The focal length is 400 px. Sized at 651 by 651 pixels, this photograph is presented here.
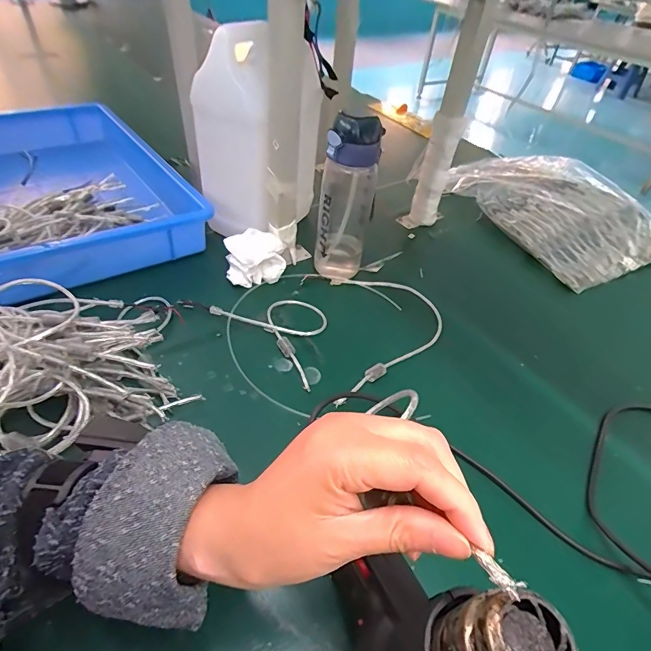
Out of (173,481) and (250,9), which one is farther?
(250,9)

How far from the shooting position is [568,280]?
0.666 metres

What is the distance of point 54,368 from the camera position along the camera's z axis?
365 mm

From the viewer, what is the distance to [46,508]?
9.06 inches

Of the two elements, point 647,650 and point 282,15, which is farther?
point 282,15

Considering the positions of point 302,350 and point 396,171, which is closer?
point 302,350

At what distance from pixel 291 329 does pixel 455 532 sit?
40.6 centimetres

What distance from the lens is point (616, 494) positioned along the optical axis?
19.76 inches

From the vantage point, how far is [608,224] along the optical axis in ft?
2.393

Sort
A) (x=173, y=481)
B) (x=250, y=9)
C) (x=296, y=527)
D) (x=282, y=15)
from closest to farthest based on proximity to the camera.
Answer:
(x=296, y=527) < (x=173, y=481) < (x=282, y=15) < (x=250, y=9)

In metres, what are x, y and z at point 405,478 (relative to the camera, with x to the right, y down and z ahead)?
(0.032, 0.061, 0.157)

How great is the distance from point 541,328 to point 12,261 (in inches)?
28.22

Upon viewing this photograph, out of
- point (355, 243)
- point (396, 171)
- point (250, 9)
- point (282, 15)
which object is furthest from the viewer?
point (396, 171)

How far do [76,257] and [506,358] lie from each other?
1.982 ft

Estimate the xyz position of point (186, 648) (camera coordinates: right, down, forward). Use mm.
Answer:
(-104, 241, 297)

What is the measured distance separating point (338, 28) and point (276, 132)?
1.293ft

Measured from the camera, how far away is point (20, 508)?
23.5 cm

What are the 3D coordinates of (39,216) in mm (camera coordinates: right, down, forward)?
(-388, -148, 539)

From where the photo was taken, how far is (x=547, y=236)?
72.8 cm

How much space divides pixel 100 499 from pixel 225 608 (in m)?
0.180

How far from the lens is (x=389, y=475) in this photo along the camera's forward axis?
158mm

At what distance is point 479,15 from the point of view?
22.02 inches

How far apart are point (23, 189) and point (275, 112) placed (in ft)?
1.692
